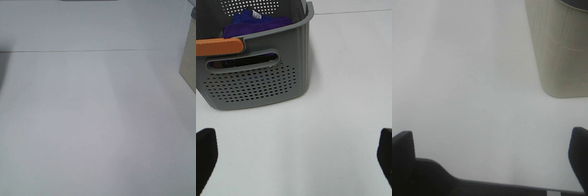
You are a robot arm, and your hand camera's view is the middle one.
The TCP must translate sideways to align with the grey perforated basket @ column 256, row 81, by 0.074 meters to the left.
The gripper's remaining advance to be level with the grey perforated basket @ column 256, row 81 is 0.252 meters.
